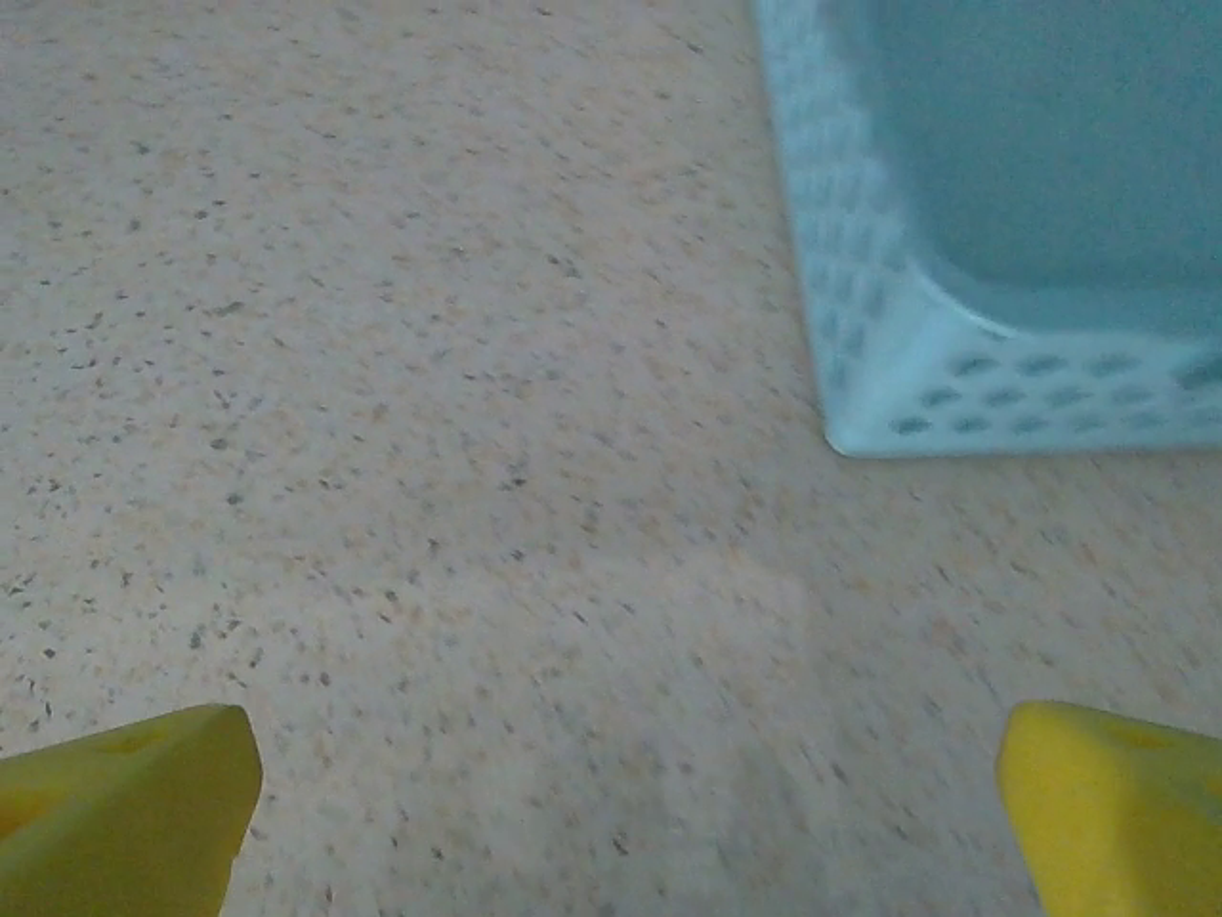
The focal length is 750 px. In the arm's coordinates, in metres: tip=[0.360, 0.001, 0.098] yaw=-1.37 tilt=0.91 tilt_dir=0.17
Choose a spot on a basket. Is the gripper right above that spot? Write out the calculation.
Basket: at (1003, 167)
Going straight down, the gripper lands at: (610, 781)
Offset right in the picture ~ 0.128 m
Offset up in the picture ~ 0.181 m
Picture right, in the arm's axes = (cos(yaw), sin(yaw)) = (cos(-1.37), sin(-1.37)) = (0.199, -0.980)
Picture up, in the arm's axes = (-sin(yaw), cos(yaw)) = (0.980, 0.199)
Move = offset right * picture right + offset up * picture up = 0.128 * (0.199, -0.980) + 0.181 * (0.980, 0.199) = (0.203, -0.089) m
Goal = tip + move = (0.360, 0.001) + (0.203, -0.089) = (0.563, -0.088) m
Distance to move = sqrt(0.203**2 + (-0.089)**2) = 0.222 m
Lined up (within 0.02 m)? 0.222 >= 0.02, so no
